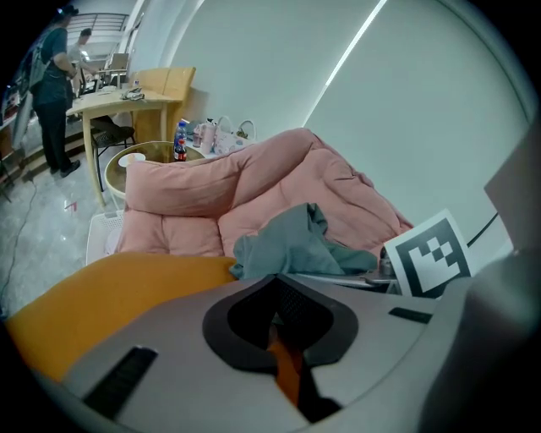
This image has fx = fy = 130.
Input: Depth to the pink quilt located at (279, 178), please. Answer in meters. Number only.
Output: 0.456
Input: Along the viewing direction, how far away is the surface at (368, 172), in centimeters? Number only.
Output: 60.8
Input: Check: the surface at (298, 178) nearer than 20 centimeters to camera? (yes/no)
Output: no
